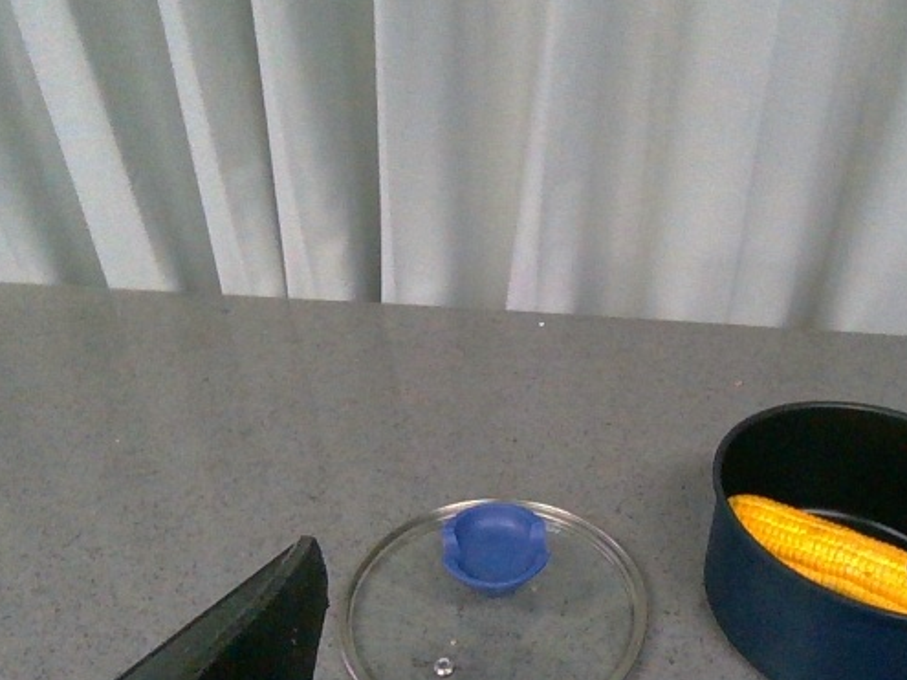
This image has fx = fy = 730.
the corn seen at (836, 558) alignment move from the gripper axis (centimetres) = 14 to the right, then 18 down
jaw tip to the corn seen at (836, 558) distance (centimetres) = 31
